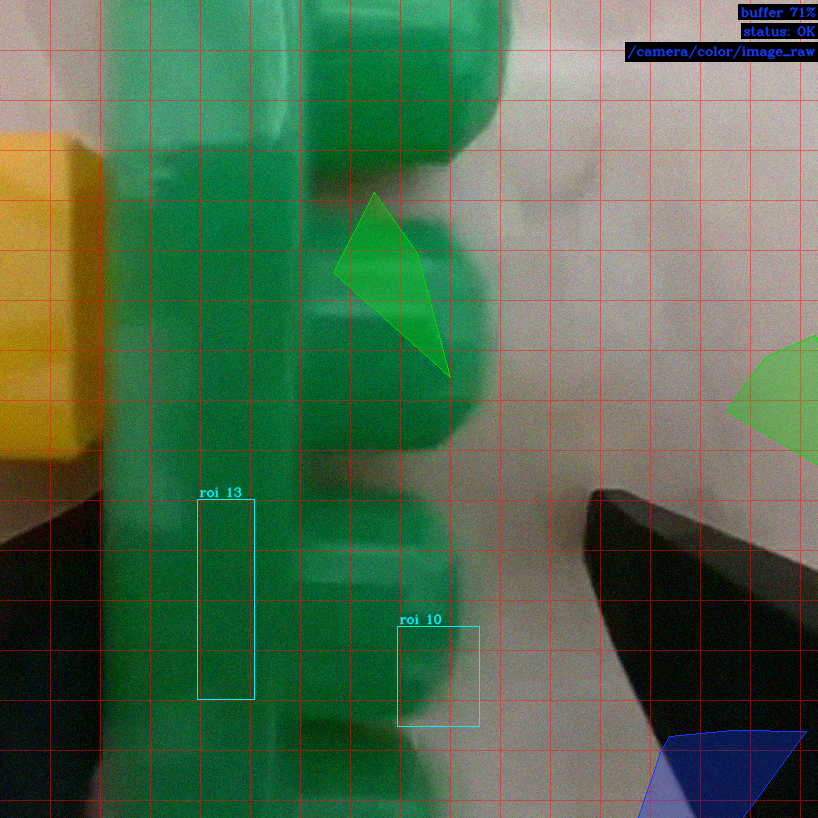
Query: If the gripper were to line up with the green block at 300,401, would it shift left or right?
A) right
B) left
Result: B
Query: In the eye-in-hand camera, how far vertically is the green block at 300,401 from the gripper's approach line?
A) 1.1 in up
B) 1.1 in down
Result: A
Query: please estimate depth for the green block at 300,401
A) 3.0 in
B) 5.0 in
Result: A
